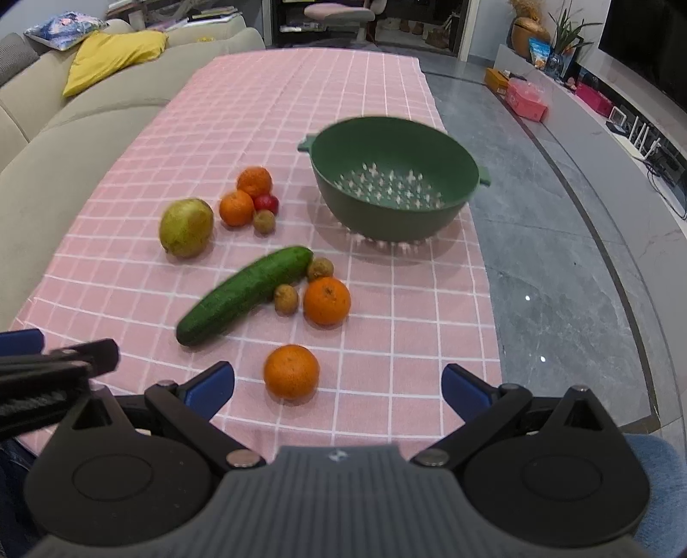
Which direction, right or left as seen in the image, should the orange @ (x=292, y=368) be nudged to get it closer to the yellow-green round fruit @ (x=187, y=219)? Left.
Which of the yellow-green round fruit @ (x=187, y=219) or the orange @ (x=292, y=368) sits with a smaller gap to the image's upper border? The yellow-green round fruit.
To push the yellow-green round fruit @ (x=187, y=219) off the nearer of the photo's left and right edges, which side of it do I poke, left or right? Right.
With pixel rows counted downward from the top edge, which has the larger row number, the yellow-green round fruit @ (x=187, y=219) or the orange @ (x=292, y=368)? The orange.
